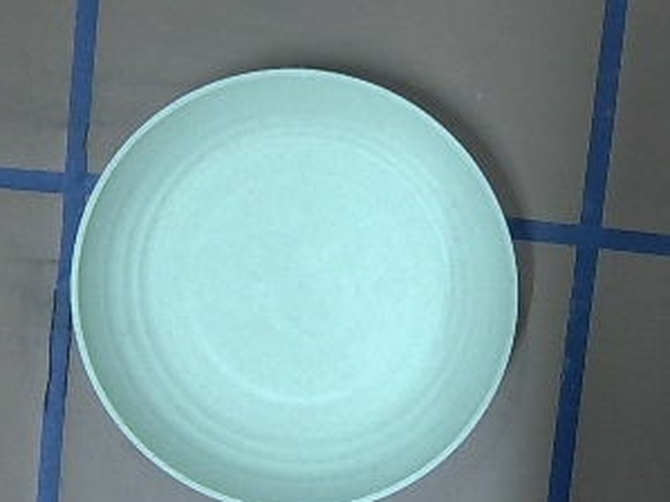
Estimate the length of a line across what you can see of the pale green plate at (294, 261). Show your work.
Real span ≈ 20.1 cm
Edges: (72, 291), (516, 291)
Span in the image = 516 - 72 = 444 px
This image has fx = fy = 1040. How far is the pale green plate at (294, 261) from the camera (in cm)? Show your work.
Distance = focal length · real span / span in the image = 1040 · 20.1 / 444 = 47.1 cm
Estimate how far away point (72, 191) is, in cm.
49.2
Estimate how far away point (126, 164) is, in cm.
46.6
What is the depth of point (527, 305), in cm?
48.6
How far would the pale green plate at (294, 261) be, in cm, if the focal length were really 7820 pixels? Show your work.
Distance = focal length · real span / span in the image = 7820 · 20.1 / 444 = 354.0 cm
